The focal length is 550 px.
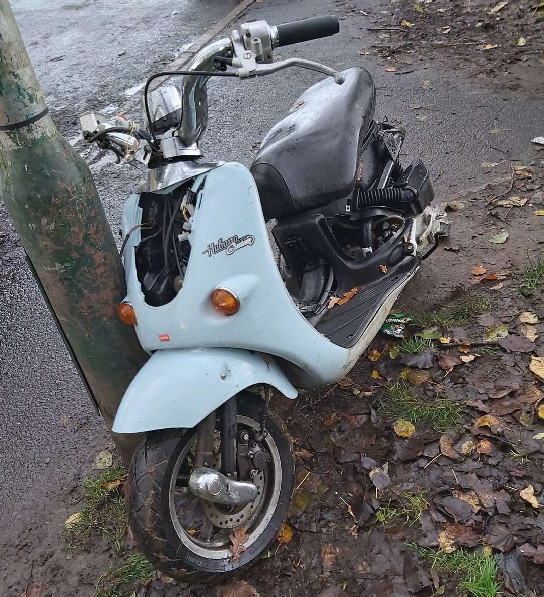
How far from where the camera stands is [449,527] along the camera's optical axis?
2.21 meters

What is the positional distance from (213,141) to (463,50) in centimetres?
330

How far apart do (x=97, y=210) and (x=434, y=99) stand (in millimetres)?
4530

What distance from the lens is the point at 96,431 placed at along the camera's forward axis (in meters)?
3.06

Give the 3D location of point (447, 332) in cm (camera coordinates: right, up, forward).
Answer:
(99, -19, 310)

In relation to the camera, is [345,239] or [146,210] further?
[345,239]

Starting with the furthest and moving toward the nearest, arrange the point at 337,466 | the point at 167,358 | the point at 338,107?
the point at 338,107
the point at 337,466
the point at 167,358

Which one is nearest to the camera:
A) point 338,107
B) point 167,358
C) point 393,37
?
point 167,358

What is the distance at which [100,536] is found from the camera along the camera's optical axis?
2.50 m

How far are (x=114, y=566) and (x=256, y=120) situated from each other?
15.2ft

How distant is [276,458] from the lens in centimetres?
223

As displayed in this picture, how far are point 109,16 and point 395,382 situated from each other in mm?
10237

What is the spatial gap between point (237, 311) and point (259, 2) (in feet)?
29.7

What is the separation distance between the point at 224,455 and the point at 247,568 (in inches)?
20.4

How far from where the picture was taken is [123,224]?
2.31 m

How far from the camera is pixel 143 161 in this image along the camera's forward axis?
214cm

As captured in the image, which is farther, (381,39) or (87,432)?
(381,39)

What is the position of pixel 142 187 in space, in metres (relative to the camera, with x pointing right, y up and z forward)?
(-0.52, 0.45, 2.23)

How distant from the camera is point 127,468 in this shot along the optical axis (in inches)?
104

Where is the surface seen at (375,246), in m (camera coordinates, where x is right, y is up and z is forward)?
(0.57, 0.29, 3.05)

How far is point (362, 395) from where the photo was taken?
9.46 ft

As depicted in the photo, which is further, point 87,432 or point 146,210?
point 87,432

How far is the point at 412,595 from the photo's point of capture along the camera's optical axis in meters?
2.03
